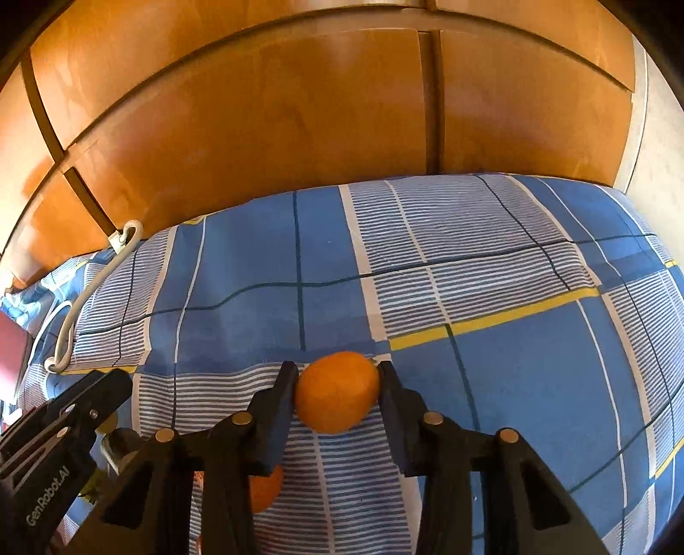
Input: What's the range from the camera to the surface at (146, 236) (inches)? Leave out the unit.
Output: 9.6
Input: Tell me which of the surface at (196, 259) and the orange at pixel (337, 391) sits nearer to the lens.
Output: orange at pixel (337, 391)
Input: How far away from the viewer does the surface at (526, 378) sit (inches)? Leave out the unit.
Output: 4.1
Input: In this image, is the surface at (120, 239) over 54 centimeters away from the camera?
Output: no
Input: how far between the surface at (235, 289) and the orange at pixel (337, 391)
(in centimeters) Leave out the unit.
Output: 10.6
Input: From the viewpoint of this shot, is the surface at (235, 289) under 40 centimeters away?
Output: yes
